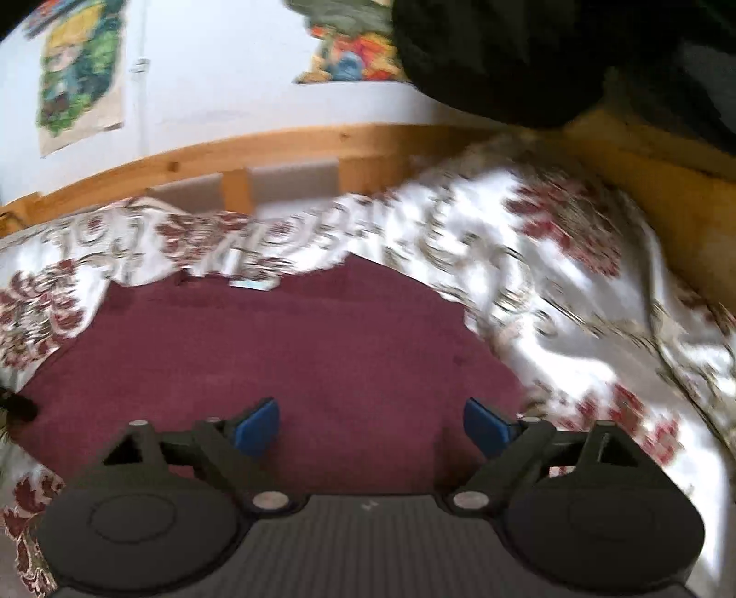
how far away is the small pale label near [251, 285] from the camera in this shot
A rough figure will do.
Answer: Maybe 33 cm.
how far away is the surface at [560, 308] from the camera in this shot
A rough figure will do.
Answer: Maybe 26 cm.
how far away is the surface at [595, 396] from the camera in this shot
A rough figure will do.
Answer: Maybe 18 cm.
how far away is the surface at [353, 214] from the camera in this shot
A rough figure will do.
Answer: Maybe 45 cm.
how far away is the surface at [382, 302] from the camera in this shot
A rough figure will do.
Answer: Maybe 29 cm.
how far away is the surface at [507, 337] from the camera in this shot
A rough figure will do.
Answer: Maybe 26 cm.
